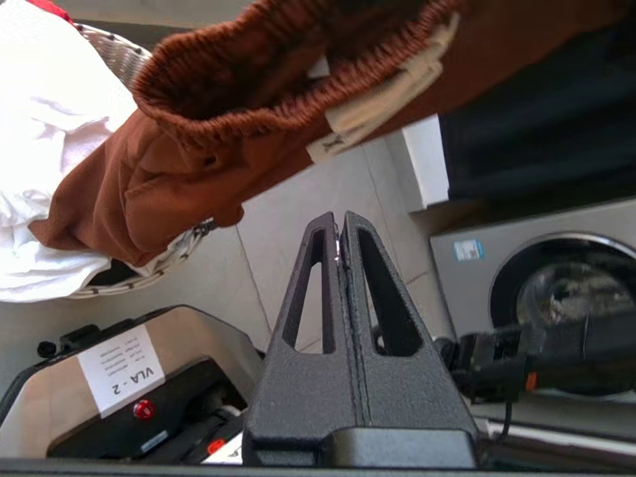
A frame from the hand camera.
How far away does point column 130, row 67 sit from the point where this was shot? Answer in a sentence. -> Point column 130, row 67 has a depth from the camera of 66.9cm.
Please report the distance between the lens and point column 55, row 131. Answer in a sentence. -> The range from the camera to point column 55, row 131 is 48.6cm.
I'm trying to figure out how much farther back point column 269, row 263 is than point column 93, row 139. Any idea? Answer in a sentence. -> Measured from the camera, point column 269, row 263 sits behind point column 93, row 139 by 66.1cm.
At what distance from the camera does point column 36, row 46 appear? Answer in a sentence. -> From the viewpoint of this photo, point column 36, row 46 is 47.0cm away.
Is point column 576, row 434 less than 60cm out from the lens? -> no
What's the length of the vector from point column 269, row 263 to point column 530, row 426? Answer in a sentence. -> In the real scene, point column 269, row 263 and point column 530, row 426 are separated by 109.8cm, point to point.
Depth to point column 530, row 426, please. Tell me briefly. -> Point column 530, row 426 appears at a camera distance of 150.5cm.
How far are point column 93, row 139 and point column 36, row 46 from each other? Answer in a sentence. -> The straight-line distance between point column 93, row 139 and point column 36, row 46 is 11.4cm.
